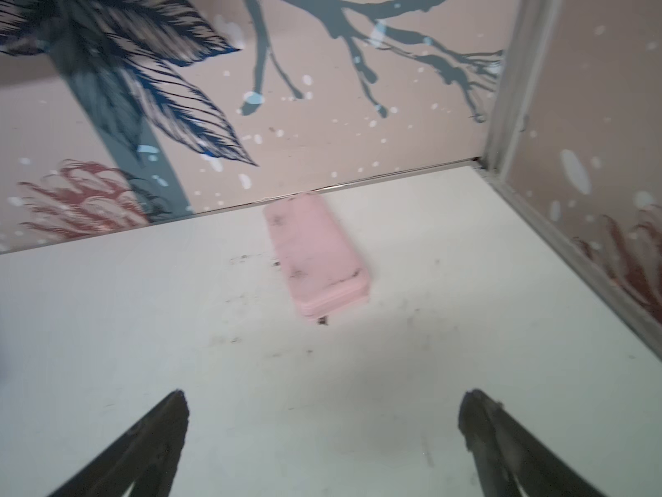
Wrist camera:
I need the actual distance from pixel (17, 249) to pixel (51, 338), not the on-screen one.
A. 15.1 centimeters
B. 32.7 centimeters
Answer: B
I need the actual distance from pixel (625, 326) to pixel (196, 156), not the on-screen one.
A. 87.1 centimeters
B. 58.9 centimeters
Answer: B
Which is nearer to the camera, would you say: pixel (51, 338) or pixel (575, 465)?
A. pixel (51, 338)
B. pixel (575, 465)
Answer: B
